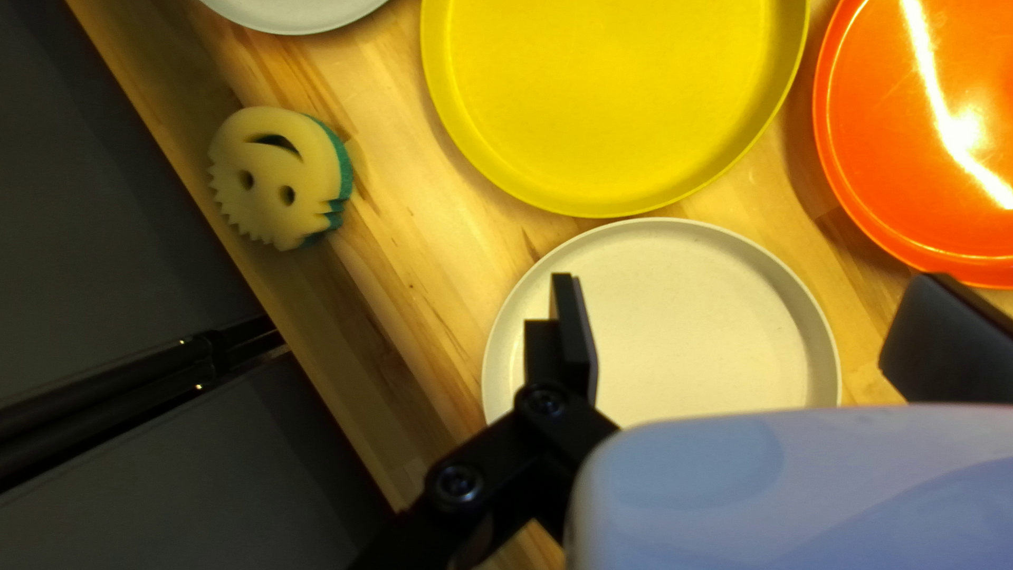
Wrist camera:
(1) How wide is the sponge at (279, 171), for grasping purposes, in mm?
Solution: The physical width of the sponge at (279, 171) comes out to 104 millimetres.
